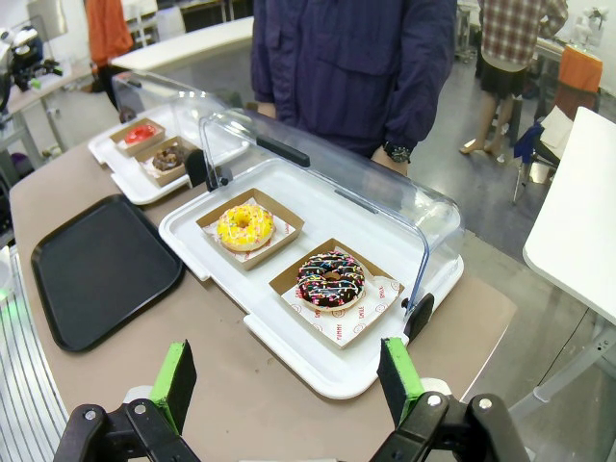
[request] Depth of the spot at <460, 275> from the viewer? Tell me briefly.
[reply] The distance from the camera to the spot at <460, 275> is 479 mm.
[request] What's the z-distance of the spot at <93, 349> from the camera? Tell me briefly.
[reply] The distance from the camera to the spot at <93, 349> is 437 mm.
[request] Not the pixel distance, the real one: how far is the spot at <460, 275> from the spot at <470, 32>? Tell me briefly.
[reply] The spot at <460, 275> and the spot at <470, 32> sit about 4596 mm from each other.
